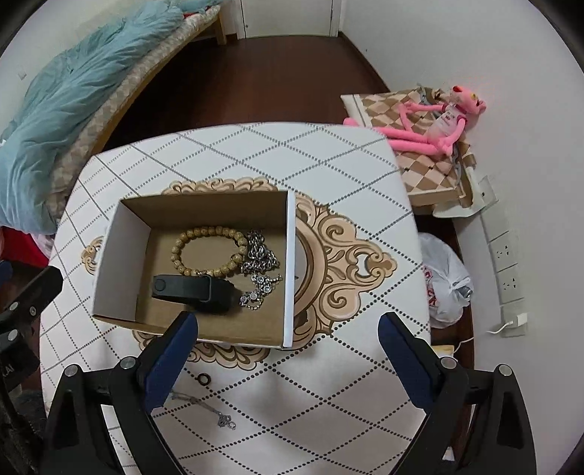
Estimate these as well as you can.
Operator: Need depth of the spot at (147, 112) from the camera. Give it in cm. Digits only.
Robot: 104.7
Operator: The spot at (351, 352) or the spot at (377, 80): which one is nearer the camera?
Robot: spot at (351, 352)
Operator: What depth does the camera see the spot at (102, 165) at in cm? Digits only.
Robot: 30.5
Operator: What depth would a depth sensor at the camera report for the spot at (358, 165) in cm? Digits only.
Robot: 28.5
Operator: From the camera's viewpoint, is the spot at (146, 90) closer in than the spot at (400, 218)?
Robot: no
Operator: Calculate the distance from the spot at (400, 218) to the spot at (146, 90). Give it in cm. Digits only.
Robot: 184.0
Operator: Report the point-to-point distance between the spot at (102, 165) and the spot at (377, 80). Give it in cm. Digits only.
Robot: 143.6
